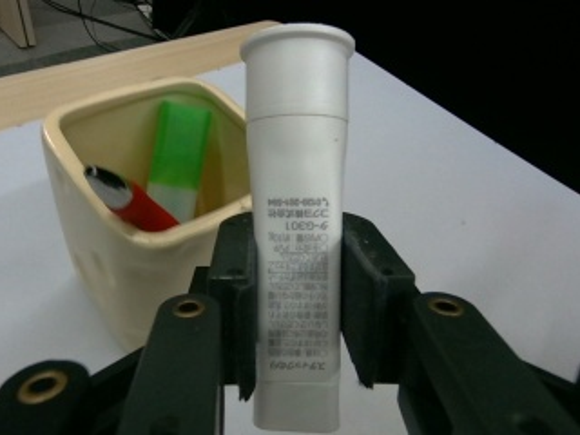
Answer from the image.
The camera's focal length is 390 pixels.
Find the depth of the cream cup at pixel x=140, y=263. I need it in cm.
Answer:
13.0 centimetres
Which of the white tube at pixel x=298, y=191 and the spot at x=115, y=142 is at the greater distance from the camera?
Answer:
the spot at x=115, y=142
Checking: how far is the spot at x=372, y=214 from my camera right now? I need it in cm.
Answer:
32.8 centimetres
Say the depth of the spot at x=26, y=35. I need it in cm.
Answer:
140.6 centimetres
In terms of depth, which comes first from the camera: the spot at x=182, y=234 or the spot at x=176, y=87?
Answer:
the spot at x=182, y=234
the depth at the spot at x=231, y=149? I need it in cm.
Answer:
19.1 centimetres
